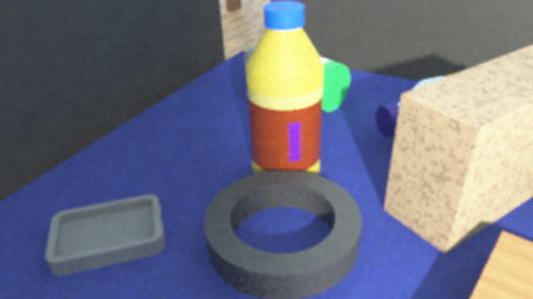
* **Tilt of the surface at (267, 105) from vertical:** 0°
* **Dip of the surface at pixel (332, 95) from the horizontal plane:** 90°
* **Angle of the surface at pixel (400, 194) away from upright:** 0°
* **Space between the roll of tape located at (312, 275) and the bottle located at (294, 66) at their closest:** 0.007 meters
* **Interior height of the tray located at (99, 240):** 0.008 meters
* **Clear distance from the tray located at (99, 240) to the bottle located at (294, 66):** 0.088 meters
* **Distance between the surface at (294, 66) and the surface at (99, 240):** 0.194 meters
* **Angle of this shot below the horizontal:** 32°
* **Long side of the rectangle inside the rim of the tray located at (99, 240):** 0.069 meters
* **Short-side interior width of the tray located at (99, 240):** 0.047 meters
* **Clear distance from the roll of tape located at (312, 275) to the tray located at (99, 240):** 0.032 meters
